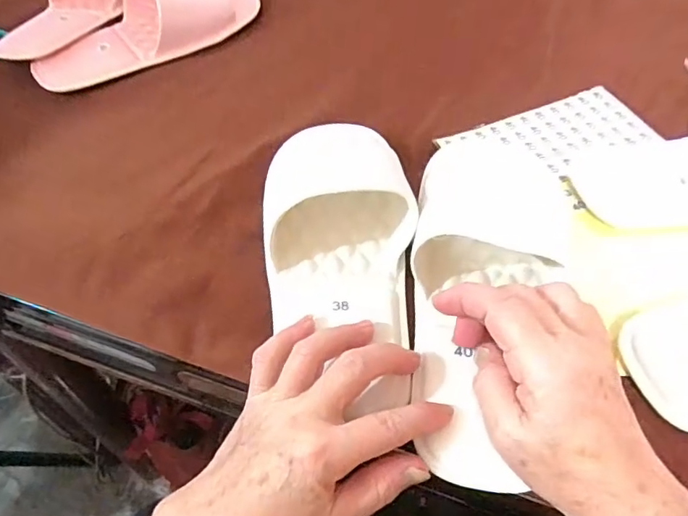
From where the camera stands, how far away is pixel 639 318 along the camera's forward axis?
1.033ft

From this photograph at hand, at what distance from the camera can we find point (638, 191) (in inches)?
15.25

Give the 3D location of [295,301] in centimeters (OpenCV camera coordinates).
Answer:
(-3.2, 2.9, 31.8)

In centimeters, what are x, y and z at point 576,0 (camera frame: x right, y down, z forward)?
(22.8, -25.0, 56.7)

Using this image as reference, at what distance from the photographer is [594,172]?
1.323 ft

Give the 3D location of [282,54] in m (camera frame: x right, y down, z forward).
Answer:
(-0.061, -0.189, 0.514)

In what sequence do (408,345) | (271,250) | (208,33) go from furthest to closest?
(208,33) → (271,250) → (408,345)

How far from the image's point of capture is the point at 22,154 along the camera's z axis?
403 millimetres

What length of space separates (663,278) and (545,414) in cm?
16.3

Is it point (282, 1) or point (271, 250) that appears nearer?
point (271, 250)

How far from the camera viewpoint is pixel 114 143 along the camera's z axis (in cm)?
42.5

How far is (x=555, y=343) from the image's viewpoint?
0.786 feet

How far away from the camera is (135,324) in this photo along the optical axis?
315mm

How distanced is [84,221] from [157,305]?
0.092 metres

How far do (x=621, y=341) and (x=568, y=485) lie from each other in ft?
0.373

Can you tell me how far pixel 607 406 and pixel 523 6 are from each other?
1.484ft

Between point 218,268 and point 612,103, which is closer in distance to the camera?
point 218,268

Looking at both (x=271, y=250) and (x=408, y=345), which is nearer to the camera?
(x=408, y=345)

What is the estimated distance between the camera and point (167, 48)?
19.64 inches

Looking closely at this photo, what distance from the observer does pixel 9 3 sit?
0.564 meters

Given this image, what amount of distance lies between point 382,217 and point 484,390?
0.466ft

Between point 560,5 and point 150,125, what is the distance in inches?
16.36

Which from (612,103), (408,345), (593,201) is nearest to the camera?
(408,345)
